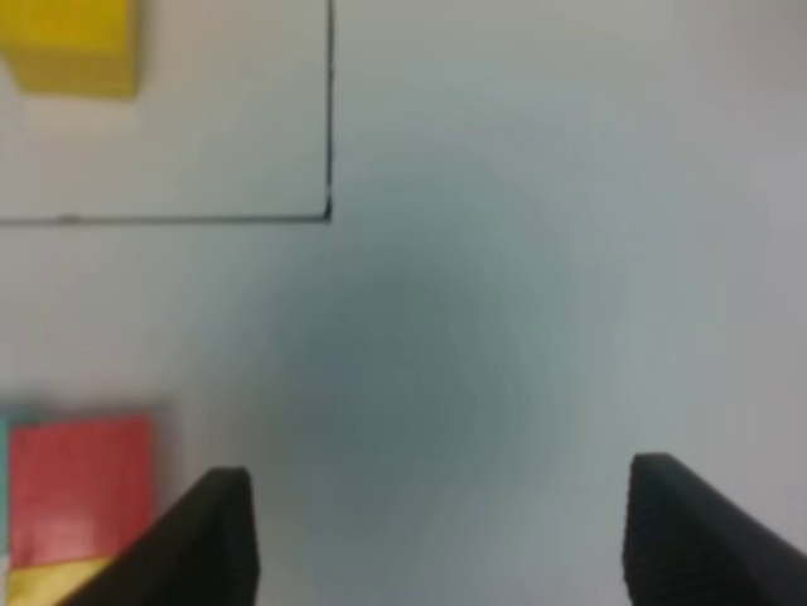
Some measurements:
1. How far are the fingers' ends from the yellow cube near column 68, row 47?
about 186 millimetres
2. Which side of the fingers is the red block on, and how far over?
left: 96 millimetres
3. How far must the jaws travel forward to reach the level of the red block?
about 84 millimetres
